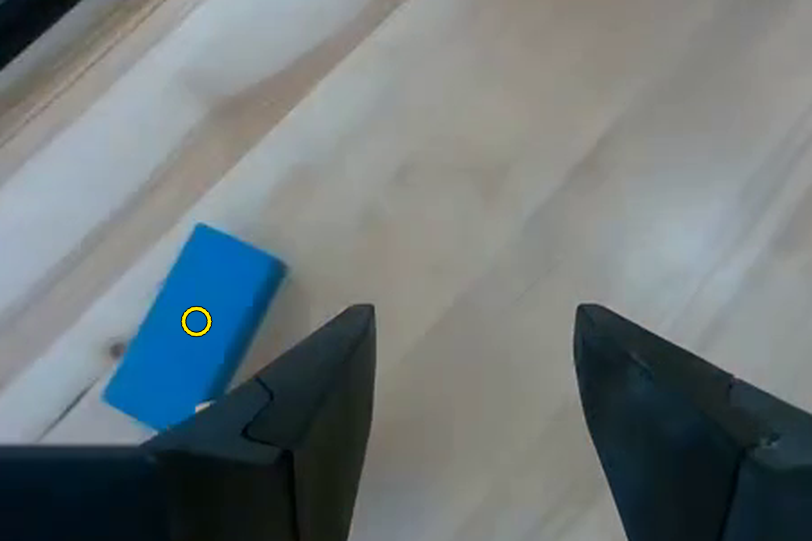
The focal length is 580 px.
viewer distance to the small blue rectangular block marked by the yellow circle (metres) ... 0.177
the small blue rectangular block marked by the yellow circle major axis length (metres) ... 0.061
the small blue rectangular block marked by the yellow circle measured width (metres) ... 0.031
